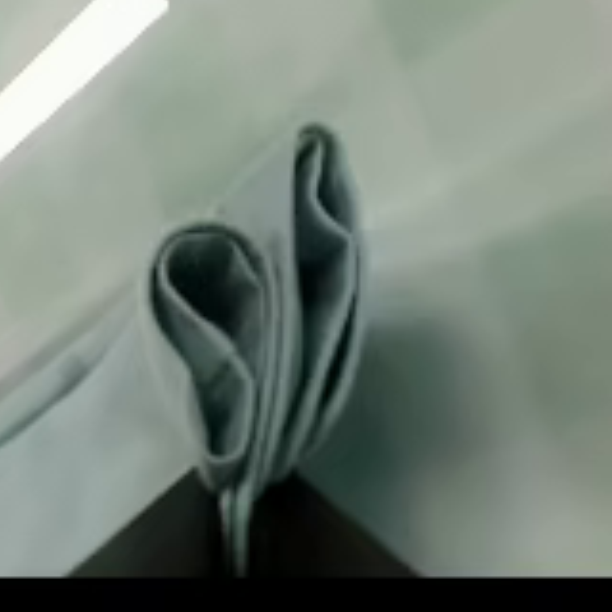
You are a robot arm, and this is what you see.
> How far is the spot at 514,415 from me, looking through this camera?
It's roughly 17.4 cm from the lens.
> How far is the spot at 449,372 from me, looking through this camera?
It's roughly 18.0 cm from the lens.
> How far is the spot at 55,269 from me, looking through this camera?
It's roughly 24.8 cm from the lens.
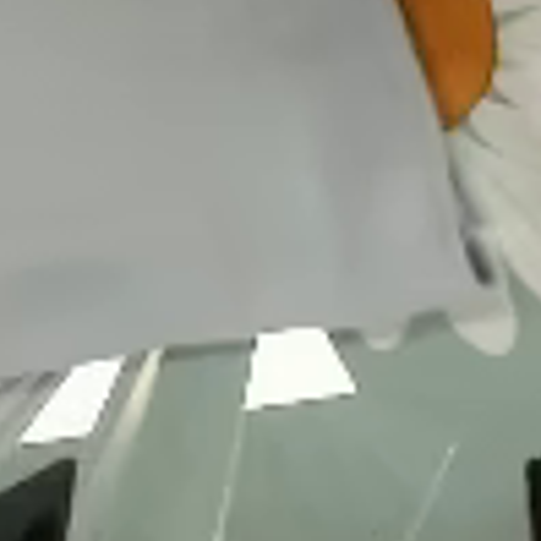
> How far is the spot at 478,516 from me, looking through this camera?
It's roughly 25.2 cm from the lens.
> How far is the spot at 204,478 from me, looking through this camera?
It's roughly 26.9 cm from the lens.
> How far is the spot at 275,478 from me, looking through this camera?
It's roughly 26.4 cm from the lens.
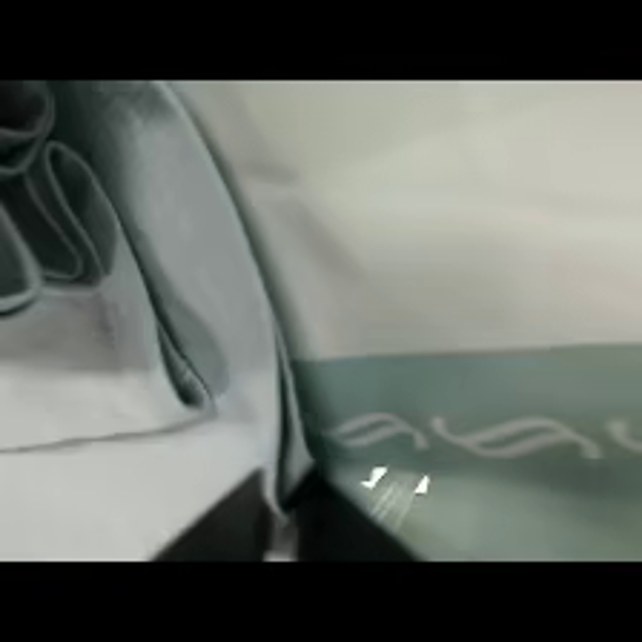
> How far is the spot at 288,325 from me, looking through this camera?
It's roughly 14.2 cm from the lens.
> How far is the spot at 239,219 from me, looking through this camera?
It's roughly 13.7 cm from the lens.
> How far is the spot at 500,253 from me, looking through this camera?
It's roughly 10.6 cm from the lens.
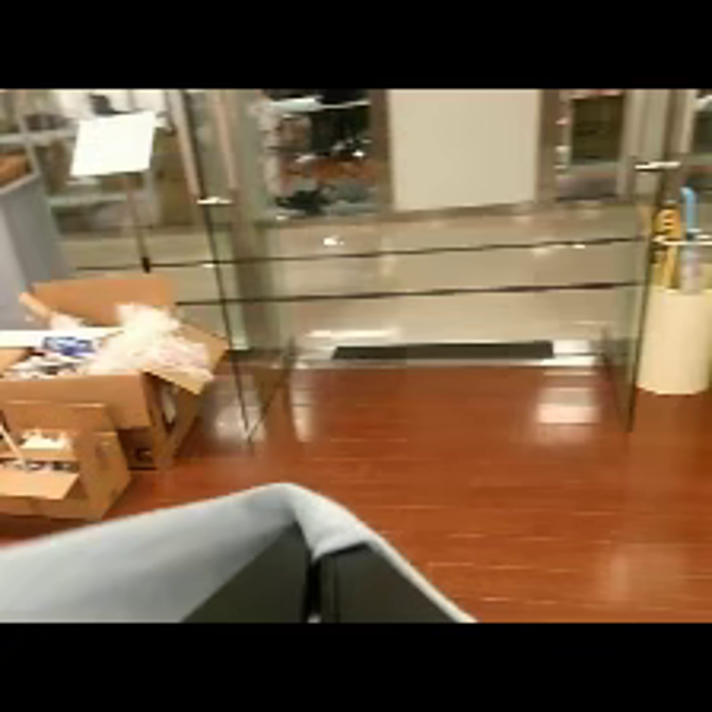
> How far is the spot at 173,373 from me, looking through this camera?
It's roughly 210.4 cm from the lens.
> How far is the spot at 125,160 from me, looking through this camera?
It's roughly 204.9 cm from the lens.
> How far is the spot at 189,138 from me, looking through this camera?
It's roughly 240.7 cm from the lens.
